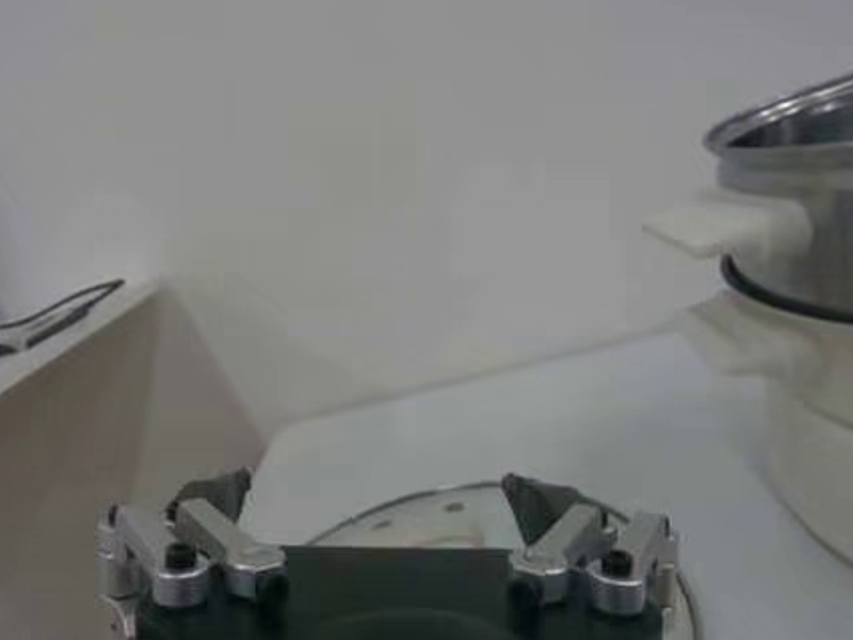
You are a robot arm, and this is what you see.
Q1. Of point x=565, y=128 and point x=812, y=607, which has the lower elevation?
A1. point x=812, y=607

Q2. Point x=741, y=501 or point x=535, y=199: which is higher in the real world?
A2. point x=535, y=199

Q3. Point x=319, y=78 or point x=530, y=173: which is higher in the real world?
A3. point x=319, y=78

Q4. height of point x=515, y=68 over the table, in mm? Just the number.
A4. 287

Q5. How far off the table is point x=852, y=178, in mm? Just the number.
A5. 212

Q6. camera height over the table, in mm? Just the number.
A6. 295

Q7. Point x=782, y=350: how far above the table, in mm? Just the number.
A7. 135

